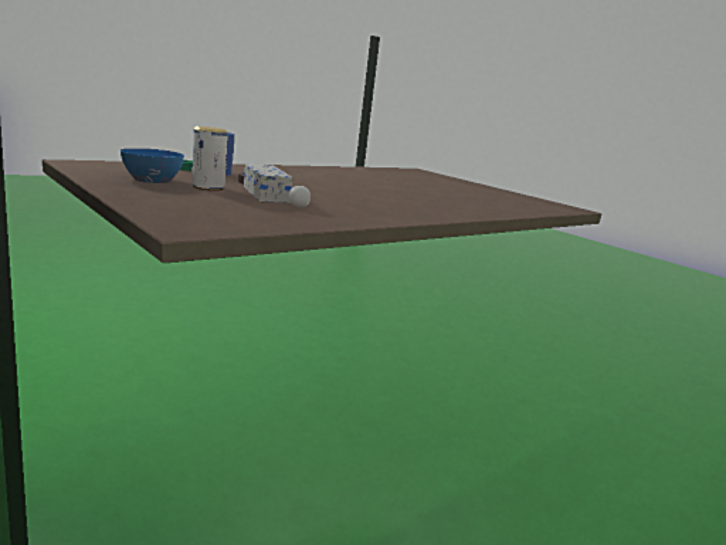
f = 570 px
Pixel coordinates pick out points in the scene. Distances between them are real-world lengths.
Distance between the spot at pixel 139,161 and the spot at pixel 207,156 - 0.131 m
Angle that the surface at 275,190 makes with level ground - 90°
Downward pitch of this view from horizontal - 17°
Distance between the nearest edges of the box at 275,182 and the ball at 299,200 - 0.021 m
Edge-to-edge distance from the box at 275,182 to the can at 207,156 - 0.046 m
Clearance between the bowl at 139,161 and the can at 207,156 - 0.026 m
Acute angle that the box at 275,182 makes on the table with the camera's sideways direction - 67°
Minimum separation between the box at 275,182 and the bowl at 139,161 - 0.126 m
